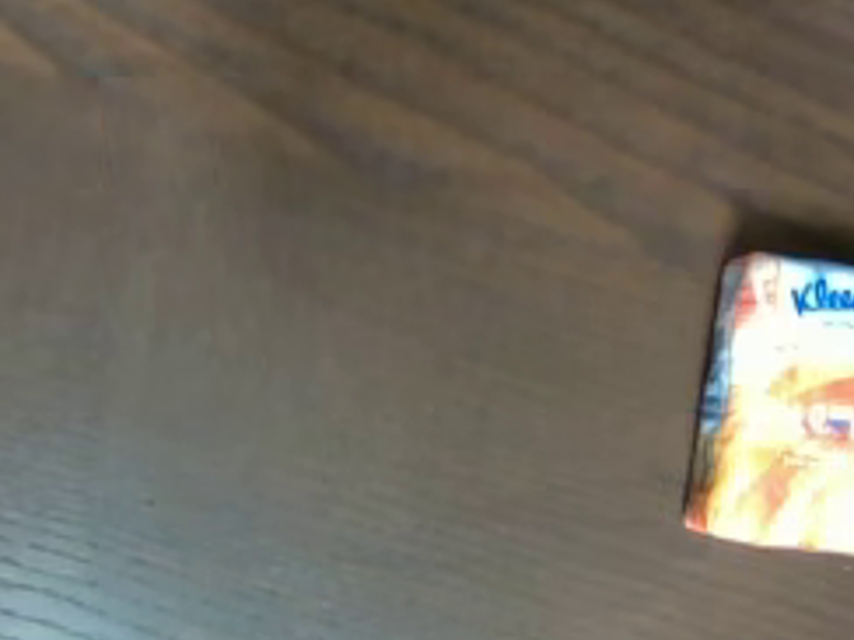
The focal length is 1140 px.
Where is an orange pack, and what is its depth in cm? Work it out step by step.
Location: (799, 484)
Edges: (793, 547), (840, 268)
Size in pixels = √((840 - 793)² + (547 - 268)²) = 283 px
Actual size ≈ 7.4 cm
Distance = focal length · actual size / size in pixels = 1140 · 7.4 / 283 = 29.8 cm
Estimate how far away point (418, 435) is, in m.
0.315
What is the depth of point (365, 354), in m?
0.311
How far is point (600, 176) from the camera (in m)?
0.310
